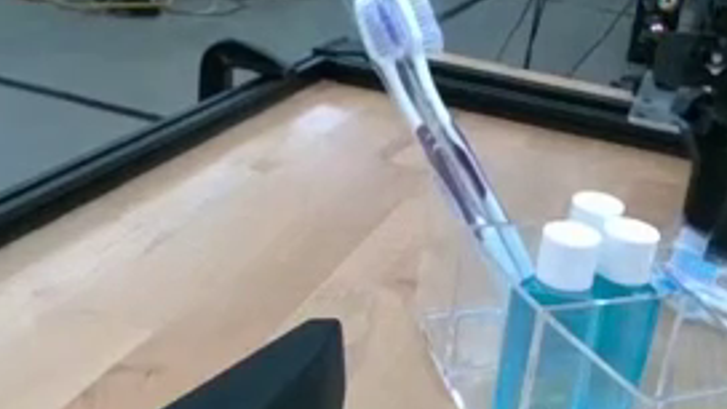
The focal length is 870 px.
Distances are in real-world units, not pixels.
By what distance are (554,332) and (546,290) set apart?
0.019 metres

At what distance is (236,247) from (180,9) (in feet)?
11.372

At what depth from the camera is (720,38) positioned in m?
0.455

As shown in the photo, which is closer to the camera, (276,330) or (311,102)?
(276,330)

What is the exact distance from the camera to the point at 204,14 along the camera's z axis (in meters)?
3.717

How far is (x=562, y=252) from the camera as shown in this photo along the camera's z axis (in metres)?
0.320

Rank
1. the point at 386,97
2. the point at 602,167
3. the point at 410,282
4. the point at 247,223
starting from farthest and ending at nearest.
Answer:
1. the point at 386,97
2. the point at 602,167
3. the point at 247,223
4. the point at 410,282

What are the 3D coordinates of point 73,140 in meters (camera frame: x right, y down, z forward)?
(-0.765, -0.172, 2.424)

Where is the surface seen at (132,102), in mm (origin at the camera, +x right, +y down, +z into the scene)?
(-687, -308, 2719)

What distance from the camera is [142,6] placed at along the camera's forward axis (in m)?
3.701

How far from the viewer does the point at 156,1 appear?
3.726m

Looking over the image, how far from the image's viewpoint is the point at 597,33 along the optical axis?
299.0 cm

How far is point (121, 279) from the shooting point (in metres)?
0.444

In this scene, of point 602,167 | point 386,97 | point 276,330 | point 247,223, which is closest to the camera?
point 276,330

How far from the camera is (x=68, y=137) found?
244.3cm

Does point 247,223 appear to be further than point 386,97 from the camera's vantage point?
No

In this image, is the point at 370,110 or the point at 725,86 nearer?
the point at 725,86

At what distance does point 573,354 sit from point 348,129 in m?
0.365

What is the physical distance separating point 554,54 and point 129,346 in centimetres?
252.0

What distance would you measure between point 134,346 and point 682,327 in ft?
0.874

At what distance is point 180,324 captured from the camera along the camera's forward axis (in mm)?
410

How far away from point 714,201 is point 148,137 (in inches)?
14.10

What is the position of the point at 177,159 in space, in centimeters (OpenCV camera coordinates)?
(-11.9, -3.0, 58.6)
